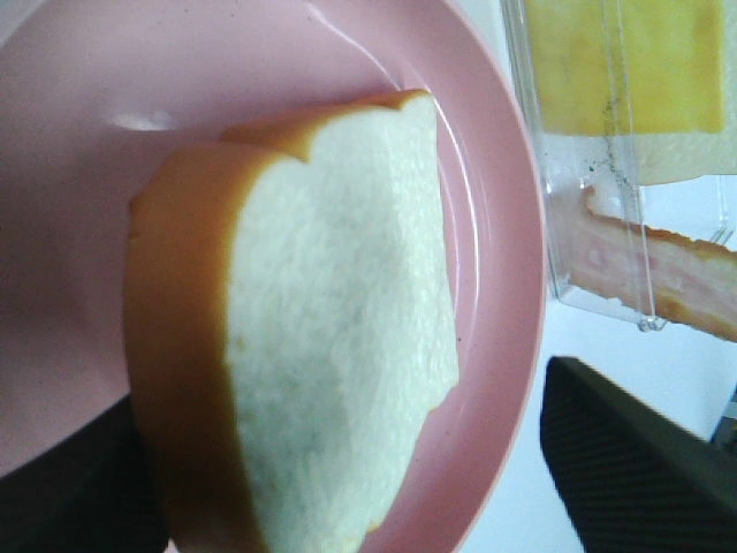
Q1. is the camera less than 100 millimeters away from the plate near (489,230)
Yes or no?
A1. no

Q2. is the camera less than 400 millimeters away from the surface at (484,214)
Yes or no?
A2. yes

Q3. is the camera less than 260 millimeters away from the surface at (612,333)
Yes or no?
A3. no

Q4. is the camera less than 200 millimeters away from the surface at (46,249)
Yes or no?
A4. yes

